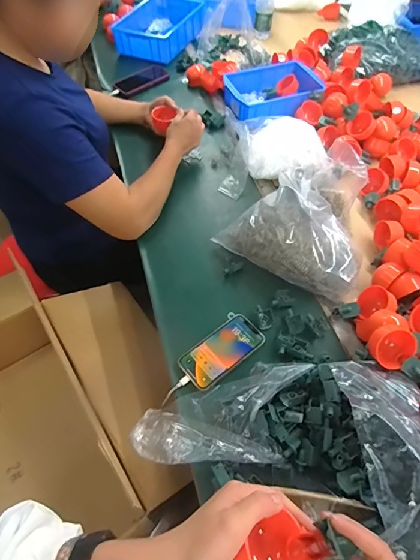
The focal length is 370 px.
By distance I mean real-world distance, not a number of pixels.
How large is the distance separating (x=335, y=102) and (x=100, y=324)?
786mm

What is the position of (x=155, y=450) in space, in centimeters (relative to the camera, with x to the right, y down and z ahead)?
(-7.7, 24.2, 52.6)

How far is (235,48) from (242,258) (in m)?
0.889

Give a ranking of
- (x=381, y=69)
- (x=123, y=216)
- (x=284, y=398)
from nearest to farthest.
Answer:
(x=284, y=398) → (x=123, y=216) → (x=381, y=69)

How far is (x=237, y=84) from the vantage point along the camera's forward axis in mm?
1055

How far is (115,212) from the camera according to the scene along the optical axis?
70.4cm

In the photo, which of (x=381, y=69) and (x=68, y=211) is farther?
(x=381, y=69)

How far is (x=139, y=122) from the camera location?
1.015 metres

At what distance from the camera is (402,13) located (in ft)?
3.899

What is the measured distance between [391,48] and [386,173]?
1.657ft

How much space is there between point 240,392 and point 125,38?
3.726ft

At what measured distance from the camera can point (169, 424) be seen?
577 millimetres

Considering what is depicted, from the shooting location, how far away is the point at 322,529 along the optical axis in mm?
305

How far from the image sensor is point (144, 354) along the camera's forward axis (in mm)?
812

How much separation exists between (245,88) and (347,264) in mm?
674

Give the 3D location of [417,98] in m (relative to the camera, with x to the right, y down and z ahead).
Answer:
(0.608, -0.533, 1.085)

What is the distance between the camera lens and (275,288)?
0.707m

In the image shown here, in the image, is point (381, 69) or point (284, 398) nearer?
point (284, 398)

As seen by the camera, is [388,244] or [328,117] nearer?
[388,244]

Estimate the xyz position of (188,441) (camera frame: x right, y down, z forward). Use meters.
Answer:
(-0.032, 0.237, 0.544)

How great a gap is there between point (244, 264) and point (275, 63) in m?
0.703

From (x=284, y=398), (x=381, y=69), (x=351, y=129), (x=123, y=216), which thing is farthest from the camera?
(x=381, y=69)

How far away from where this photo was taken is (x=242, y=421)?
0.537 m
